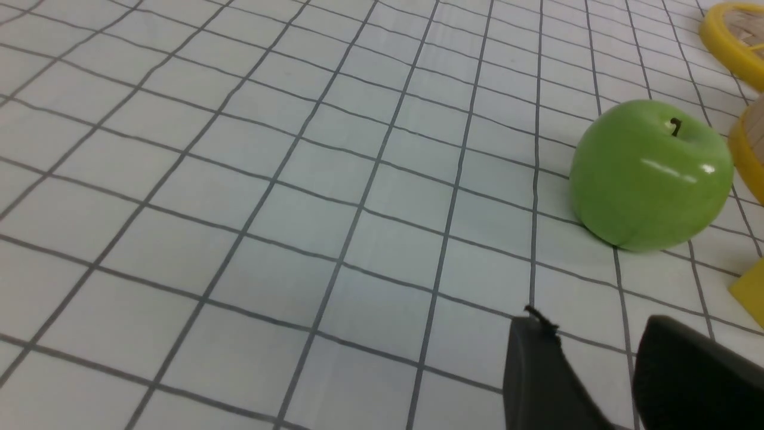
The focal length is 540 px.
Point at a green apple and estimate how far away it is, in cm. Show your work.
Position in the image: (651, 171)
Edges: (615, 245), (682, 111)
Size in the image = √((682 − 615)² + (245 − 111)²) = 150 px
Physical size ≈ 7.7 cm
Distance from the camera = focal length × physical size ÷ size in the image = 540 × 7.7 ÷ 150 = 27.7 cm
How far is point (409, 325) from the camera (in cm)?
24.3
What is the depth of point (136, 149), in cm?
28.1
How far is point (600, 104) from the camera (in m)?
0.417
